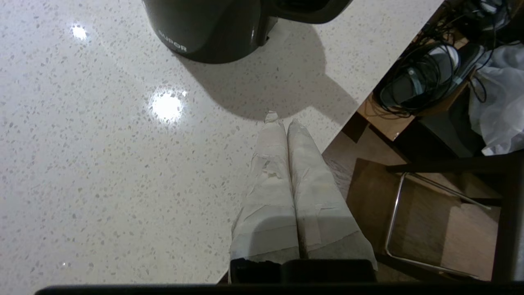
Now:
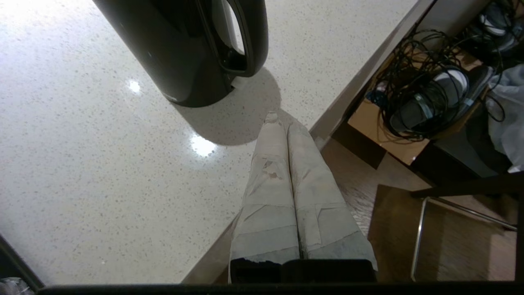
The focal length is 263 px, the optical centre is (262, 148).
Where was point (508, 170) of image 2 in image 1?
[482, 150]
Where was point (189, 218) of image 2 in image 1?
[207, 221]
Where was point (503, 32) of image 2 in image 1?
[495, 10]
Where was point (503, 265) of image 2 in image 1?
[457, 233]
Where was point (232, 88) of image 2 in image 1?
[264, 40]
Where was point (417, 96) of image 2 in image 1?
[410, 71]
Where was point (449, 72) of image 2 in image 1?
[443, 47]
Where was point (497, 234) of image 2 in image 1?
[455, 206]
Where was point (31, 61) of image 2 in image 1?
out of view
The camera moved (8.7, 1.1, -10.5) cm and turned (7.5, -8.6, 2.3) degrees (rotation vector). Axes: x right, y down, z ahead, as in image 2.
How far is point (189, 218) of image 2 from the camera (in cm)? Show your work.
In image 1: (207, 221)
Lens distortion: small
Without the rotation = (207, 221) rotated by (-7.5, 8.6, -2.3) degrees = (249, 259)
Disparity in x = 249 - 189 = 60 px
Pixels from centre = 249 - 262 = -13 px
Depth = (focal length * move right - pixels from centre * move ahead) / disparity = (263 * 8.7 - (-13) * (-10.5)) / 60 = (2288.1 - 136.5) / 60 = 2151.6 / 60 = 35.9 cm
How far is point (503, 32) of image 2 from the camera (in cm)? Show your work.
In image 1: (495, 10)
Lens distortion: small
Without the rotation = (495, 10) rotated by (-7.5, 8.6, -2.3) degrees = (551, 23)
Disparity in x = 551 - 503 = 48 px
Pixels from centre = 551 - 262 = 289 px
Depth = (focal length * move right - pixels from centre * move ahead) / disparity = (263 * 8.7 - 289 * (-10.5)) / 48 = (2288.1 - (-3034.5)) / 48 = 5322.6 / 48 = 110.9 cm
